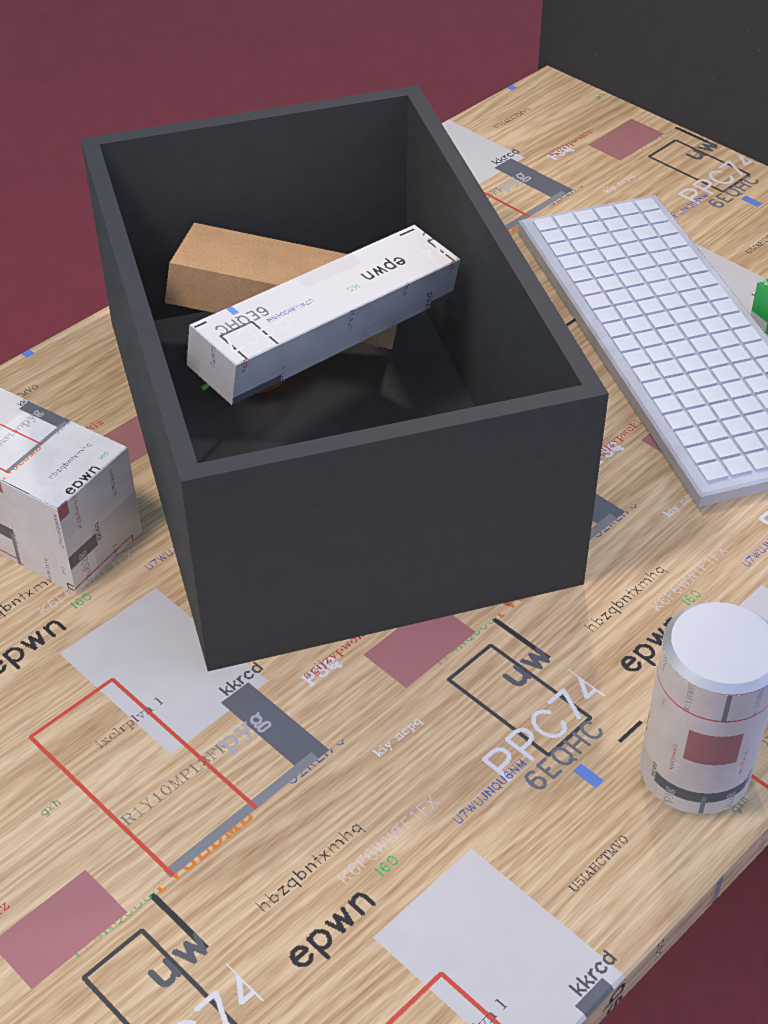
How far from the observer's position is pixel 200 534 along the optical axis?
885 mm

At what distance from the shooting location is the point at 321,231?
1.214m

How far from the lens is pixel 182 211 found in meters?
1.163

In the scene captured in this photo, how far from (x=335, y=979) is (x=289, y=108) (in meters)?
0.643

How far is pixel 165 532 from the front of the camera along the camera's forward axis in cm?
106.1

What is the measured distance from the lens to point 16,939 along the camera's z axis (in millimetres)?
839

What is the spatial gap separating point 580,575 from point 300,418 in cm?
25.8

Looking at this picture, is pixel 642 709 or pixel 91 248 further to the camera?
pixel 91 248

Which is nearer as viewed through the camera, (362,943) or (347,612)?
(362,943)

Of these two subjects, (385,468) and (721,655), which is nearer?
(721,655)

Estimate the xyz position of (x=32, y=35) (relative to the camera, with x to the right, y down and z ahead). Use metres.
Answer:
(-0.715, -0.969, 3.069)

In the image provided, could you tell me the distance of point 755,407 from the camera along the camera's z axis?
1125 mm

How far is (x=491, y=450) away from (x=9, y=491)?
1.044ft

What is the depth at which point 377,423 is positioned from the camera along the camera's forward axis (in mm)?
1136

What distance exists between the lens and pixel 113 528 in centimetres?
102.7

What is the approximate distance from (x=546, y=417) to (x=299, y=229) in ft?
1.264

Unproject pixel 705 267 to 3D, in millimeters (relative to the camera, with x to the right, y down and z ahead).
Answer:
(266, -202, 1249)
